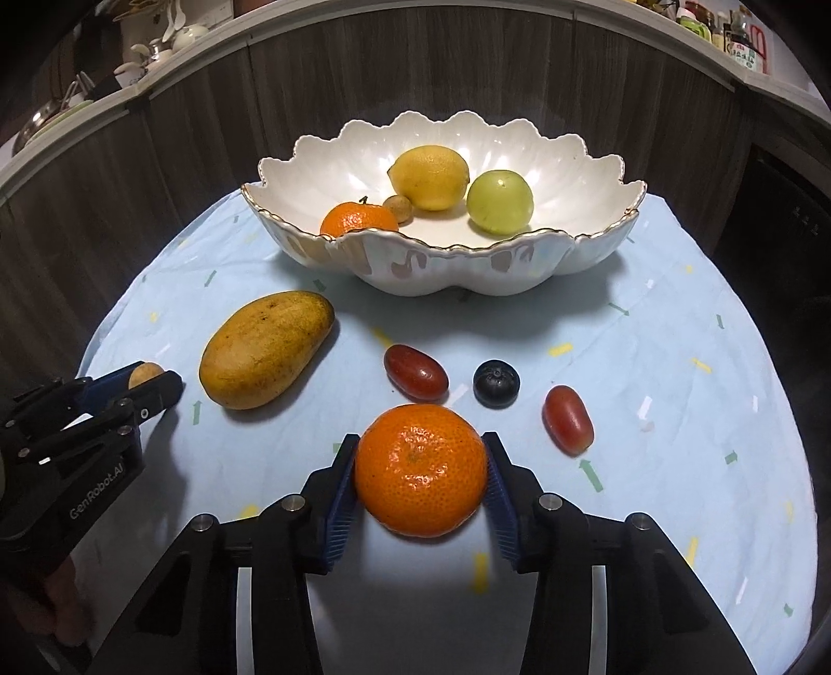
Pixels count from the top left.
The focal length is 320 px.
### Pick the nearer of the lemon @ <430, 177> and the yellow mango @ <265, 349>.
Looks like the yellow mango.

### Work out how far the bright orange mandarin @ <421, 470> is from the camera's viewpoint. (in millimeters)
About 90 millimetres from the camera.

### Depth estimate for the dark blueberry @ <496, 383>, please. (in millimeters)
Roughly 135 millimetres.

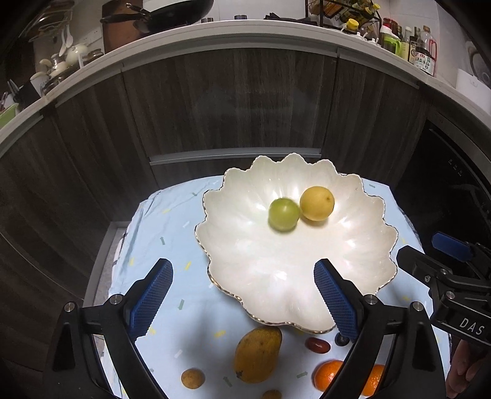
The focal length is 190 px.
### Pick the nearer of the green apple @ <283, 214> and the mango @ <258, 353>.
Looks like the mango.

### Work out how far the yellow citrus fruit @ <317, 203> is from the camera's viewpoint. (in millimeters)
About 266 millimetres from the camera.

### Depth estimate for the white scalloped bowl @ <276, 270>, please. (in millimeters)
Roughly 254 millimetres.

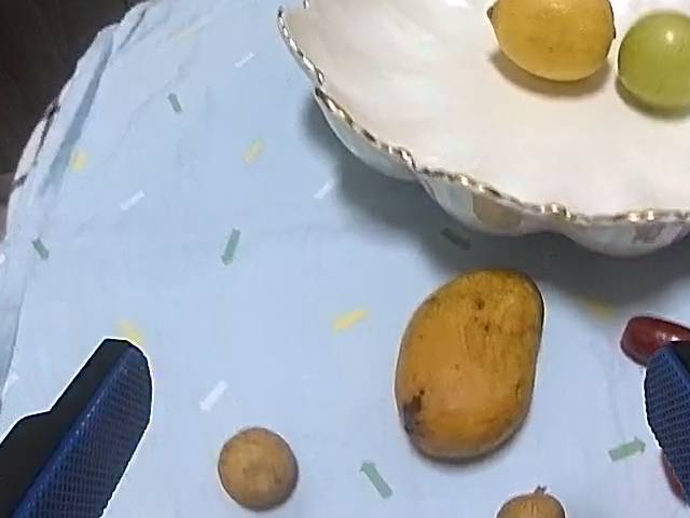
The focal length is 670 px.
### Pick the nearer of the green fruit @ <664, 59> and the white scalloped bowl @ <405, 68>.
Looks like the green fruit.

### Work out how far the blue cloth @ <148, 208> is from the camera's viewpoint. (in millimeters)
About 306 millimetres from the camera.

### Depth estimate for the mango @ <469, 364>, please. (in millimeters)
Roughly 209 millimetres.

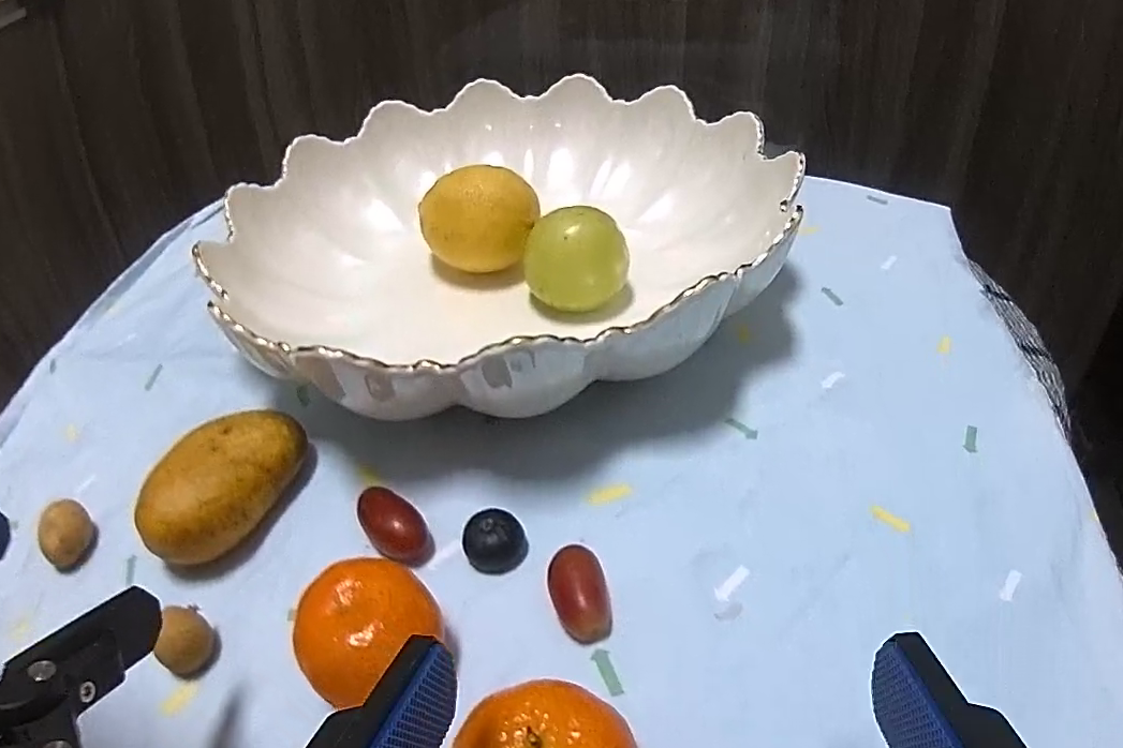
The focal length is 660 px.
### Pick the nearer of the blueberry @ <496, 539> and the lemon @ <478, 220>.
Looks like the blueberry.

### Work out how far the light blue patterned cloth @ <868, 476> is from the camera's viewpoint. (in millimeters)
About 240 millimetres from the camera.

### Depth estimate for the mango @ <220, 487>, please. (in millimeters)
Roughly 194 millimetres.

